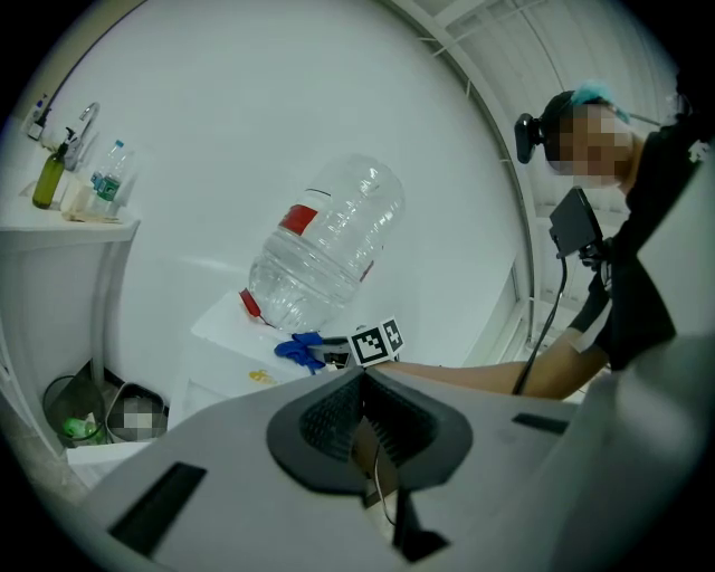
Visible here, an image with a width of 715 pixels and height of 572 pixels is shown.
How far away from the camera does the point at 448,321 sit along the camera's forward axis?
3.528 ft

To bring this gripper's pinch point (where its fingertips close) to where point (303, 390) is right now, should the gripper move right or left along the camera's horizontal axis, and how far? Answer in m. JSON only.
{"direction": "left", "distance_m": 0.035}

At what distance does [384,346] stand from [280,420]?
0.768 ft

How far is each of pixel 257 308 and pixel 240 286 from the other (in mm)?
292

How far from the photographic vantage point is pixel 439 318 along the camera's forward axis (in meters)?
1.017

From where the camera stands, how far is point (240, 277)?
0.492 metres

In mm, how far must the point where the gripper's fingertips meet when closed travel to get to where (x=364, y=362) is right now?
176

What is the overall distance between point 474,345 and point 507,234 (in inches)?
46.97

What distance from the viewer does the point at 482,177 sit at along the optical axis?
0.966m

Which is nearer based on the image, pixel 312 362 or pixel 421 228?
pixel 312 362

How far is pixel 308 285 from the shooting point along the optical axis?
0.315 m

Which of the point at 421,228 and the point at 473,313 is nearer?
the point at 421,228

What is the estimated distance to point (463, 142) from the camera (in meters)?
0.819

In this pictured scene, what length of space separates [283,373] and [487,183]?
1674 mm

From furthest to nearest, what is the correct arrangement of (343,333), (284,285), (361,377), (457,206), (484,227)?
(484,227)
(457,206)
(343,333)
(284,285)
(361,377)

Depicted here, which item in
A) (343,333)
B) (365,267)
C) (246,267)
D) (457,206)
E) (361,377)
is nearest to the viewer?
(361,377)

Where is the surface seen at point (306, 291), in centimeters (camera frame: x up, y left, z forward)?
(-1.2, 9.8, 31.5)

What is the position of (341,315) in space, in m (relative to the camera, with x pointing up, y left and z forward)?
(-0.128, 0.069, 0.694)

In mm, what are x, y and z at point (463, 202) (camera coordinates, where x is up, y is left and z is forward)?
(521, -665, 903)

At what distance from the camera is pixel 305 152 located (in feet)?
1.609

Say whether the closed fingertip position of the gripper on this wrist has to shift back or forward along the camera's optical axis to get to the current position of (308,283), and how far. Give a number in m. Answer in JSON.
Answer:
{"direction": "forward", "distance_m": 0.204}

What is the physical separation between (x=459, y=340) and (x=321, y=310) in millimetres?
1344

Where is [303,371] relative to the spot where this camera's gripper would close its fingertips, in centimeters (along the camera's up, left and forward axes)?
(-10.9, 11.0, 17.8)

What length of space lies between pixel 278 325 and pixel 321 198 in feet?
0.884

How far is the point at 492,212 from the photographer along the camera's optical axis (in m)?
1.101

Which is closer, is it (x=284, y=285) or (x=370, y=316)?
(x=284, y=285)

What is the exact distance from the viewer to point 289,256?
30.1cm
